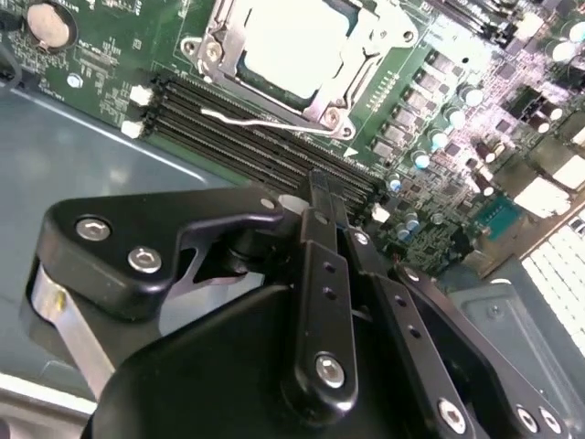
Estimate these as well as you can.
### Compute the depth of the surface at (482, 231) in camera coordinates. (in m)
about 0.230 m

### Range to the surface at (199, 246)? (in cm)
about 9.4 cm

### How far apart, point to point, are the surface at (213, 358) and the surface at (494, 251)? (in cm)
about 20.9 cm

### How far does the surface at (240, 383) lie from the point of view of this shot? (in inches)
about 2.4 in

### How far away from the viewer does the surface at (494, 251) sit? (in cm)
about 22.0 cm

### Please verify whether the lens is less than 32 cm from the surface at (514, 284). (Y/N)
Y

